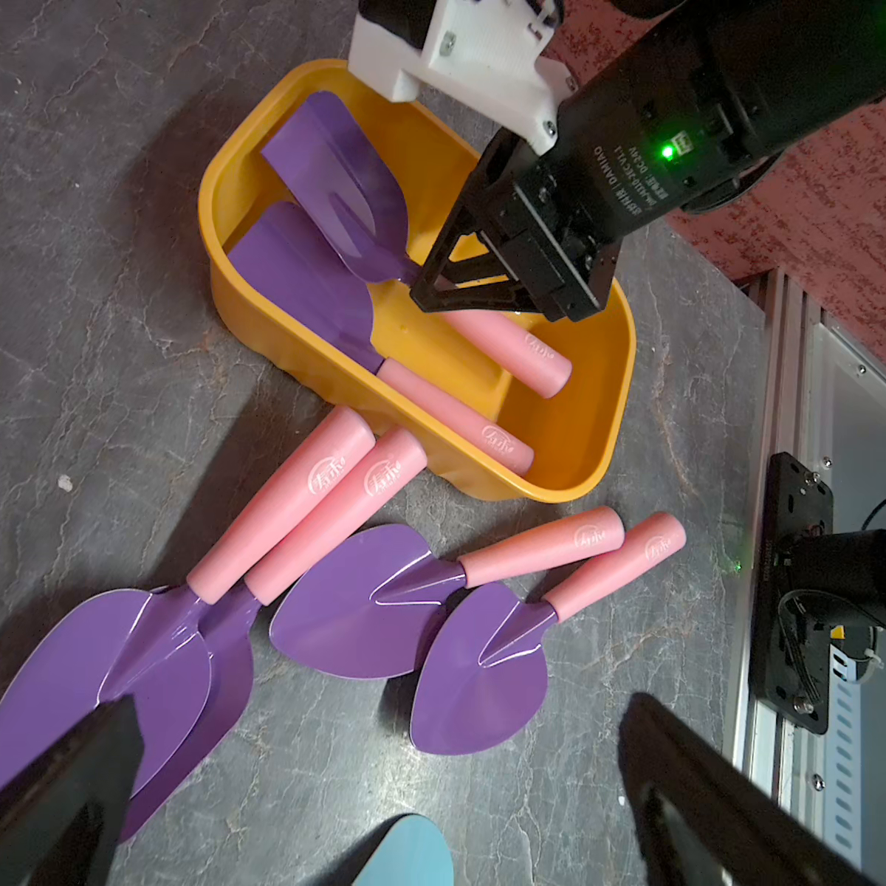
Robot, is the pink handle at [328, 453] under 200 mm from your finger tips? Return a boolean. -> true
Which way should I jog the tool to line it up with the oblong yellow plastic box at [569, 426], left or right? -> right
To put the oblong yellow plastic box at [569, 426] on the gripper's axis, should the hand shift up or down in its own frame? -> down
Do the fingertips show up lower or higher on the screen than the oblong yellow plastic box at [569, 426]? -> lower
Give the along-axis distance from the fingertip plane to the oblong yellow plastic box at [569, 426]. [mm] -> 214 mm
